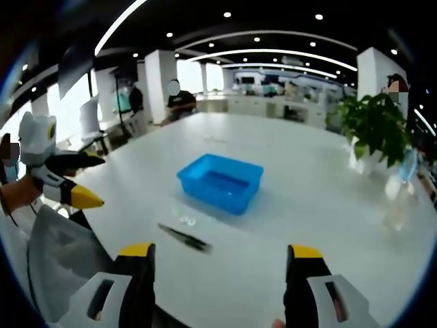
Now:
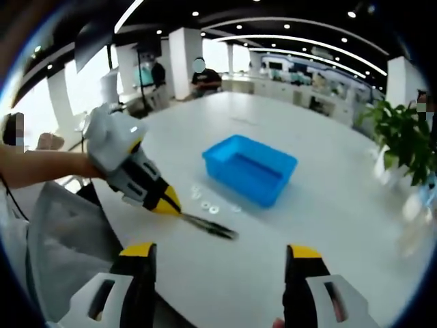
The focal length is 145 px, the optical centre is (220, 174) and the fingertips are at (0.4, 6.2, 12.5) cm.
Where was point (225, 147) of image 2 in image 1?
[198, 166]
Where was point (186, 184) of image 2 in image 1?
[164, 202]
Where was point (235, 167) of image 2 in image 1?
[208, 182]
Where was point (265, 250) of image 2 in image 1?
[242, 253]
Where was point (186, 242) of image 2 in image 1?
[169, 253]
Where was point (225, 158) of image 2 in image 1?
[199, 176]
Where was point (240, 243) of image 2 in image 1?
[217, 252]
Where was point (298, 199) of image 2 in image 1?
[270, 203]
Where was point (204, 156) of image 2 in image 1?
[179, 176]
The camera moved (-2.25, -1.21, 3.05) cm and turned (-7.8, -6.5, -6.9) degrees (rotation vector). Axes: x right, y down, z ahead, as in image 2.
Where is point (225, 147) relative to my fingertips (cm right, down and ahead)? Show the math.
Match in image 1: (198, 166)
Lens distortion: small
With the camera's turn undone = (198, 166) rotated by (7.8, 6.5, 6.9) degrees = (217, 145)
Shift in x = 217 - 225 = -8 px, too small to triangulate
Estimated depth ≈ 34.0 cm
Right of the camera ≈ 1.3 cm
Down from the camera ≈ -6.2 cm
From the fingertips = (right, down, depth) - fingertips = (1.3, -6.2, 34.0) - (0.4, 6.2, 12.5) = (0.9, -12.4, 21.5) cm
Would the fingertips close on that exact spot? no
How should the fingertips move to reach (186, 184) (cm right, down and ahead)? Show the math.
Match in image 1: (164, 202)
Lens distortion: small
With the camera's turn undone = (164, 202) rotated by (7.8, 6.5, 6.9) degrees = (181, 176)
Shift in y = 176 - 184 = -8 px, too small to triangulate
Estimated depth ≈ 30.8 cm
Right of the camera ≈ -7.4 cm
Down from the camera ≈ 2.1 cm
From the fingertips = (right, down, depth) - fingertips = (-7.4, 2.1, 30.8) - (0.4, 6.2, 12.5) = (-7.8, -4.1, 18.3) cm
Would the fingertips close on that exact spot? no
